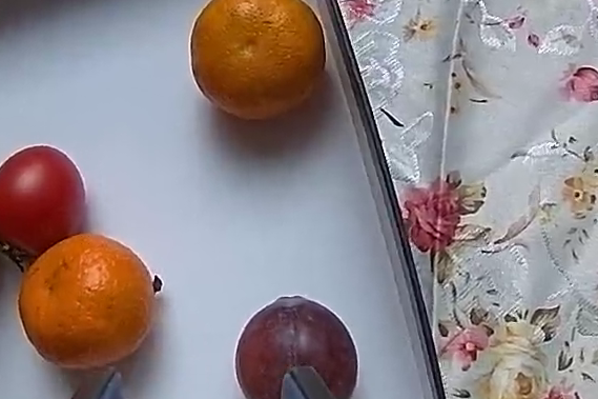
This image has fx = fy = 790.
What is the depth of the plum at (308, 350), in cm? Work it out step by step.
True size ≈ 3.3 cm
Opposite edges: (236, 362), (353, 344)
Apparent size = √((353 - 236)² + (362 - 344)²) = 118 px
Distance from the camera = focal length · true size / apparent size = 790 · 3.3 / 118 = 22.1 cm
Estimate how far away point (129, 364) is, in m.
0.25
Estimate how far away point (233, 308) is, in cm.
24.5
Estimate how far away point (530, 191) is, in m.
0.23
